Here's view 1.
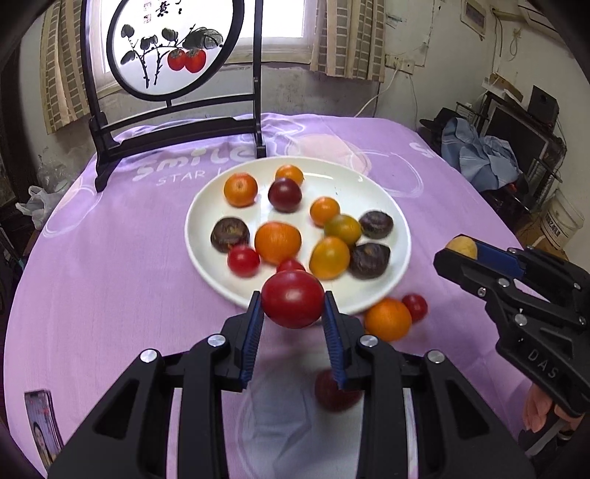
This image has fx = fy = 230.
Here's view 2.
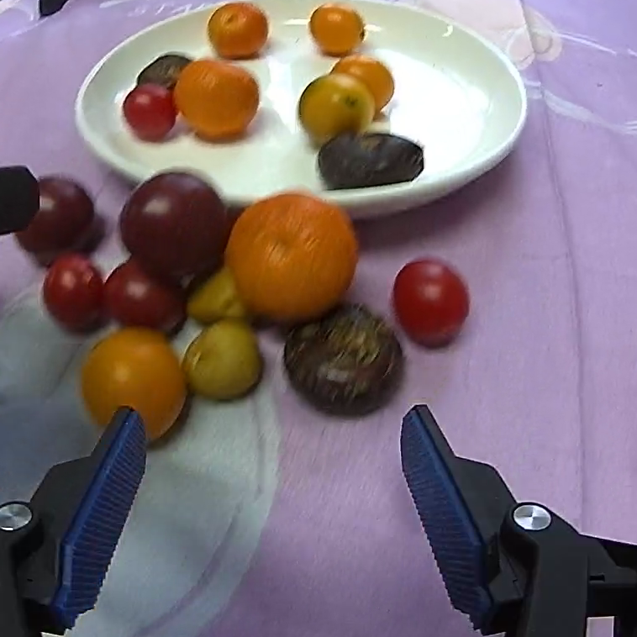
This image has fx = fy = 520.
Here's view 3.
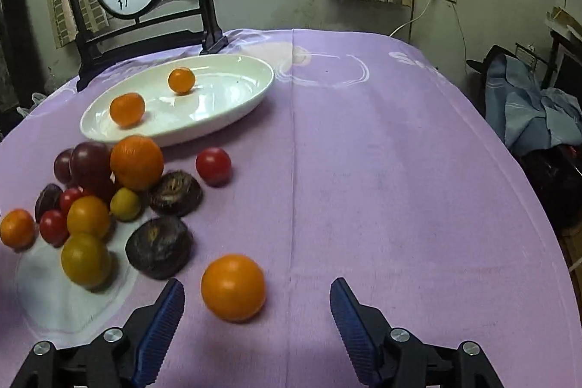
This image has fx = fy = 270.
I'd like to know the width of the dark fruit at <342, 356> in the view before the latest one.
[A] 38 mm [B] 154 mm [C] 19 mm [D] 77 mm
A

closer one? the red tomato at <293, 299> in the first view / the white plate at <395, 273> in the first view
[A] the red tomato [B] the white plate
A

